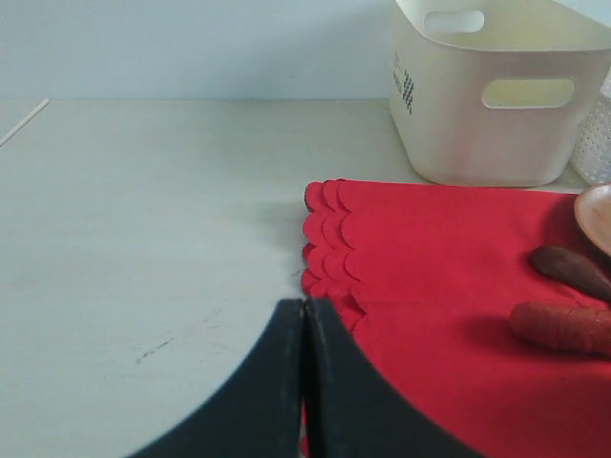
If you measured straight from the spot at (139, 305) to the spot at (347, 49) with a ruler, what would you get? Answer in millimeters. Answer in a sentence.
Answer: The direct distance between the spot at (139, 305) and the spot at (347, 49) works out to 433 mm.
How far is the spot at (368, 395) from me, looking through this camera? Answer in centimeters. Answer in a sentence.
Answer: Measured from the camera, the spot at (368, 395) is 7.5 cm away.
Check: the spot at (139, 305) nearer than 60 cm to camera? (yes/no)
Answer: Yes
